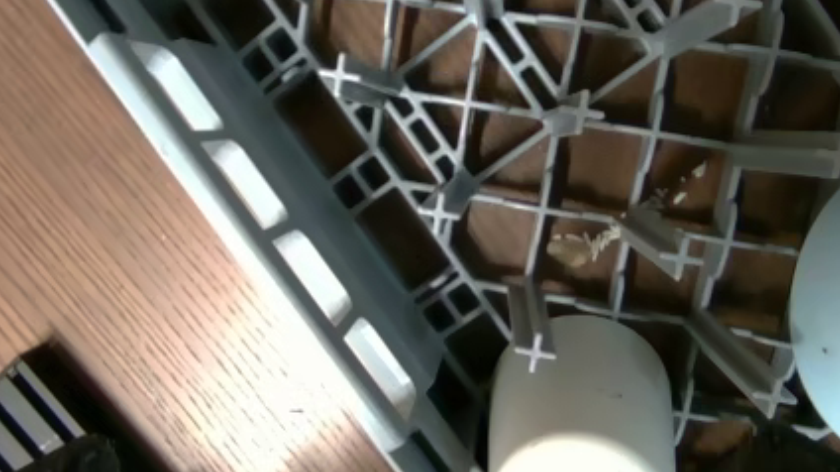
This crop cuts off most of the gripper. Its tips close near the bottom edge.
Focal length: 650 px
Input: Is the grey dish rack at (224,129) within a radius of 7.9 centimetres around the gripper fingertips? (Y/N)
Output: N
